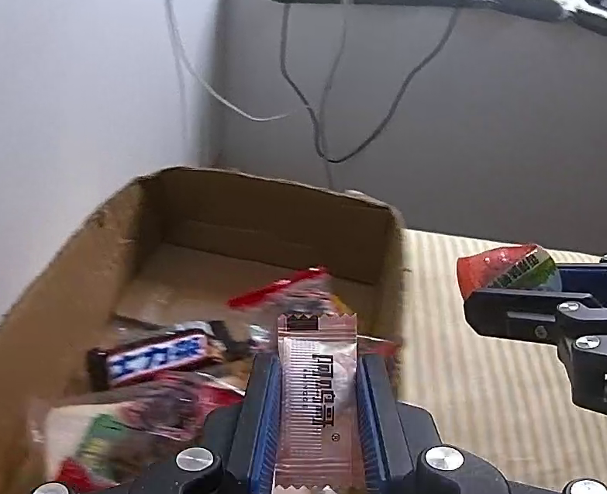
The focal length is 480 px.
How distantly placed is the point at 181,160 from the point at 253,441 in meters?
0.511

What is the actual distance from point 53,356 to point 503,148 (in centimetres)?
64.0

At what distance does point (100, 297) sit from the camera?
25.7 cm

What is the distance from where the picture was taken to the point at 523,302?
0.508 ft

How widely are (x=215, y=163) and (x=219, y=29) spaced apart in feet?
0.709

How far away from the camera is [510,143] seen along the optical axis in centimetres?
64.5

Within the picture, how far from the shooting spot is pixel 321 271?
10.06 inches

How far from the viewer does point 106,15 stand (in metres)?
0.313

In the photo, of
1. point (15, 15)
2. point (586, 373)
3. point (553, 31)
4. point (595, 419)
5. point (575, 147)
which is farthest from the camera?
point (575, 147)

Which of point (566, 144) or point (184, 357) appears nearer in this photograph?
point (184, 357)

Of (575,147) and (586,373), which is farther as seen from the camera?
(575,147)

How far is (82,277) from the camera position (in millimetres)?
241

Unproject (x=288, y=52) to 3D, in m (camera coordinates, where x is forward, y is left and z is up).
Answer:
(0.611, 0.021, 0.264)

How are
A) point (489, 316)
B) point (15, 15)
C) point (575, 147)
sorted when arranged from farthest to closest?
point (575, 147)
point (15, 15)
point (489, 316)

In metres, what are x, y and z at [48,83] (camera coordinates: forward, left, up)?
(0.265, 0.165, 0.105)

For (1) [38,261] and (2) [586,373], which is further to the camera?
(1) [38,261]

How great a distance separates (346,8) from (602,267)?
520mm

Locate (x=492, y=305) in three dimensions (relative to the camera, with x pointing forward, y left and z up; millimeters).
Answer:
(165, -69, -22)

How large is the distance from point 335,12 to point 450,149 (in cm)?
25.6

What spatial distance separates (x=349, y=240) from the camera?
0.300 metres

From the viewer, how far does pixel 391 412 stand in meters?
0.094

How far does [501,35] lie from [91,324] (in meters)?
0.592

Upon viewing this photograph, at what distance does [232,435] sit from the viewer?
89 mm
